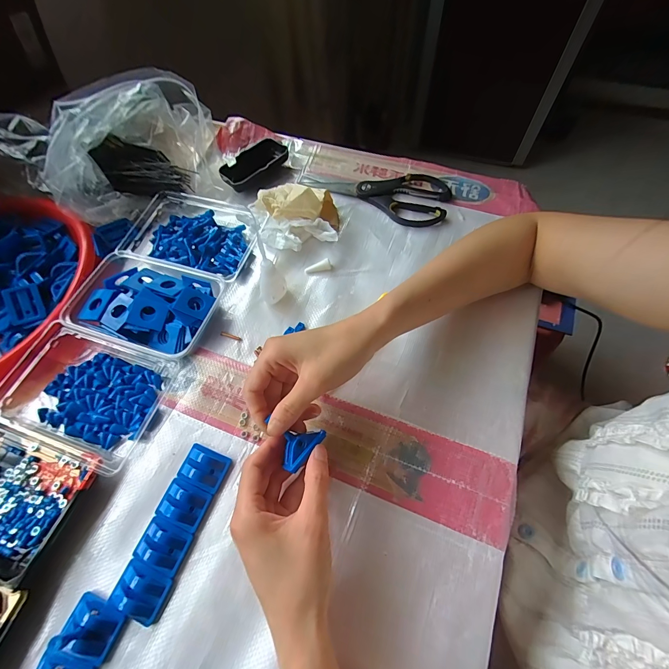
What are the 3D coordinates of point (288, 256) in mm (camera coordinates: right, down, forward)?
(-61, -105, 436)

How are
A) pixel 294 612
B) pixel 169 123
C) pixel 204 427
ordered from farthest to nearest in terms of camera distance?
1. pixel 169 123
2. pixel 204 427
3. pixel 294 612

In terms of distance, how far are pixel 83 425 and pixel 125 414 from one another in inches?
1.66

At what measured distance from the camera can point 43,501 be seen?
1.022 ft

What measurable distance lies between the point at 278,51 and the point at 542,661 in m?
1.64

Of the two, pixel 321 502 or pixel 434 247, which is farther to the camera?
pixel 434 247

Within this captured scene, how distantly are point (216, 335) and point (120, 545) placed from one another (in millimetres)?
220

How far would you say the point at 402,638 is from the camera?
0.25 metres

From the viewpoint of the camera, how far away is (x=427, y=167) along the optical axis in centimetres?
50.9

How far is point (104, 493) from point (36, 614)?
93mm

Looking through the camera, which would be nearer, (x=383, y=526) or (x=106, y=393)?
(x=383, y=526)

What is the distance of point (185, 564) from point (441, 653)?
0.725 feet

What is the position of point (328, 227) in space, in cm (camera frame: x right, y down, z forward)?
(-0.7, -13.8, 42.3)

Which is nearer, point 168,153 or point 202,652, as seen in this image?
point 202,652

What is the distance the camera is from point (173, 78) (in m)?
0.48

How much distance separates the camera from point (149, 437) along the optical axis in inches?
13.50

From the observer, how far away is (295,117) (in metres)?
1.48

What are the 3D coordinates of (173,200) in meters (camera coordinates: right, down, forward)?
(-0.231, -0.193, 0.469)

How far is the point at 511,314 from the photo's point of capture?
14.73 inches

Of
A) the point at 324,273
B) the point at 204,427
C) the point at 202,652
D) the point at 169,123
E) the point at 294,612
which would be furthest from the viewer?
the point at 169,123

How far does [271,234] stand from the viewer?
0.43 metres

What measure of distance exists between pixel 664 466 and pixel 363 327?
24.9cm

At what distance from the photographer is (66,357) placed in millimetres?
387
